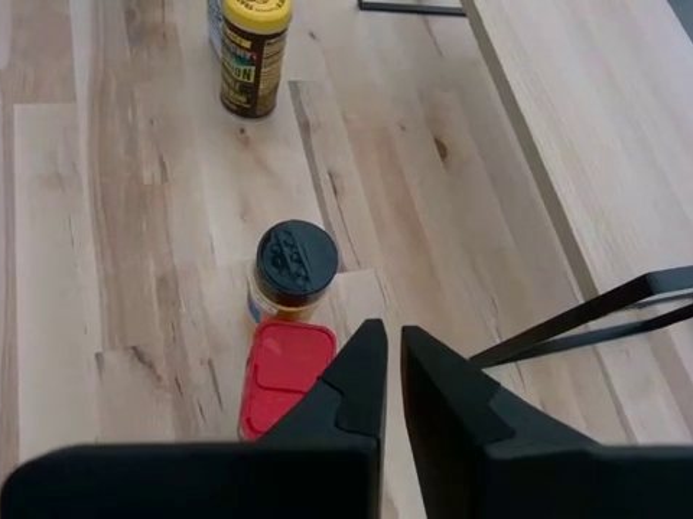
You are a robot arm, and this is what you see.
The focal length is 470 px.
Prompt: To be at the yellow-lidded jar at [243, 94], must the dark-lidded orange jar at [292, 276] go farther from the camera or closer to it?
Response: farther

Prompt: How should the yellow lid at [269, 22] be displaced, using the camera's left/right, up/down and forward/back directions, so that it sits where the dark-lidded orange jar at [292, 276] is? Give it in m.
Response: 0.025 right, then 0.174 down, then 0.074 back

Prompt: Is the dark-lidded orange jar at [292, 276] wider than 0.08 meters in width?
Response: nope

